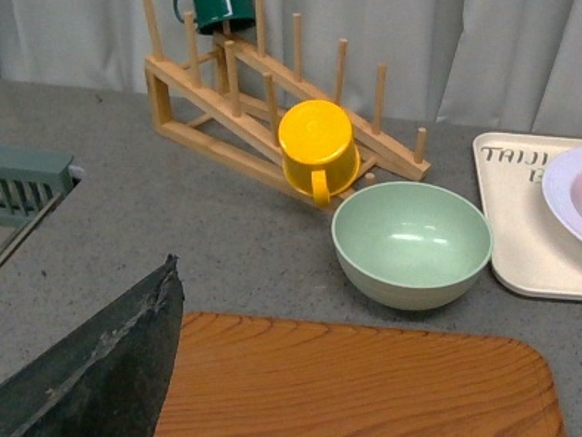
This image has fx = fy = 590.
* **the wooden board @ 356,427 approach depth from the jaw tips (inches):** 7
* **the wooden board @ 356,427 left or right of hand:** left
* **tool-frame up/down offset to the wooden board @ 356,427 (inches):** down 11
